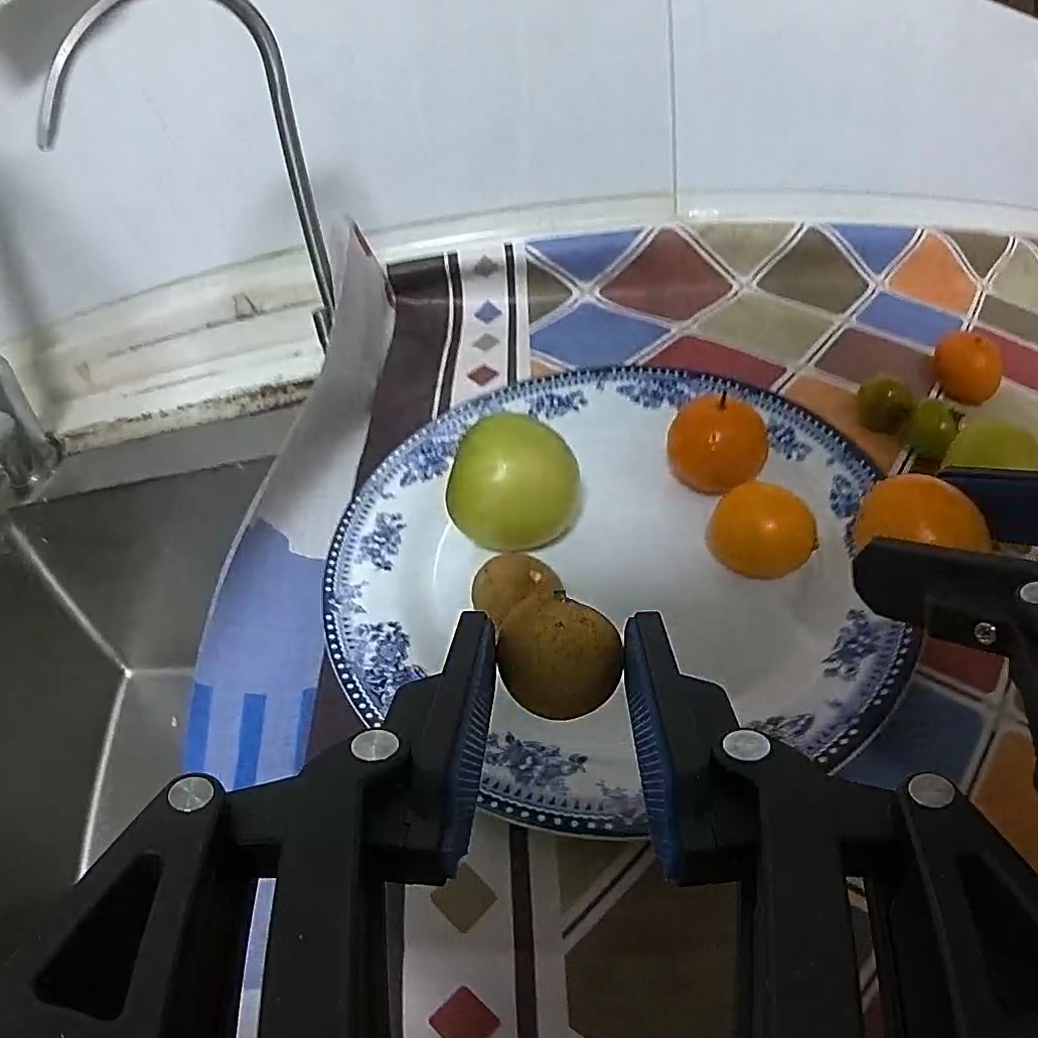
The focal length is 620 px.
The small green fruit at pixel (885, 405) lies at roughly 26.2 cm from the camera.
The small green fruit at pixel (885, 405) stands 2.2 cm high.
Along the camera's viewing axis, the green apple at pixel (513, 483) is 20.6 cm out.
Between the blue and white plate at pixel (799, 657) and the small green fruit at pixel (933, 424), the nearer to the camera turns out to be the blue and white plate.
